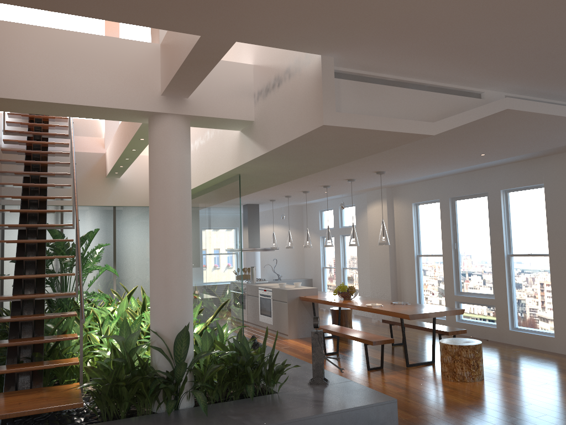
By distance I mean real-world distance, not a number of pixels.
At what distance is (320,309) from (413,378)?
22.4 ft

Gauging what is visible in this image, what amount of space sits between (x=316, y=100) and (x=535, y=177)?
17.1 ft

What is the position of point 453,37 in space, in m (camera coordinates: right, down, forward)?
(0.99, -1.01, 2.84)

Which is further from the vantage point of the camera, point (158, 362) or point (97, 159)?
point (97, 159)

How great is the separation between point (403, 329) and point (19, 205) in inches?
221

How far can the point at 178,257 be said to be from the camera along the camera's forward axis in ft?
12.1

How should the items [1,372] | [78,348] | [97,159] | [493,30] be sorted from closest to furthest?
[493,30] → [1,372] → [78,348] → [97,159]

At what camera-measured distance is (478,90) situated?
379 cm

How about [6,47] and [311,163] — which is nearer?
[6,47]

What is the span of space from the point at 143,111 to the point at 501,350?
5976 mm

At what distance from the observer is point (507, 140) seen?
191 inches

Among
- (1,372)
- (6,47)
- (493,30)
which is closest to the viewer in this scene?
(493,30)

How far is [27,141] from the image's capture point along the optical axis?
6.30 meters

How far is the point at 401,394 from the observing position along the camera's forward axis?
501 cm

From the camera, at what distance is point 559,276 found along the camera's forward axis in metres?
6.68

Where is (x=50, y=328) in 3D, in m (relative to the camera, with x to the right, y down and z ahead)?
(-2.17, 1.08, 4.57)

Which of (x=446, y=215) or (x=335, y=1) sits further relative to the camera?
(x=446, y=215)

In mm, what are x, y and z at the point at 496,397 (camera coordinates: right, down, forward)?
(2114, 1825, 4852)

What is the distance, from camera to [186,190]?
380 cm

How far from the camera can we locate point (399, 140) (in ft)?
11.6

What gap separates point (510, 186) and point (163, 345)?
19.3 feet

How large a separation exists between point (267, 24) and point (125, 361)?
8.48 feet

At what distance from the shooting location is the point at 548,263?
22.6ft
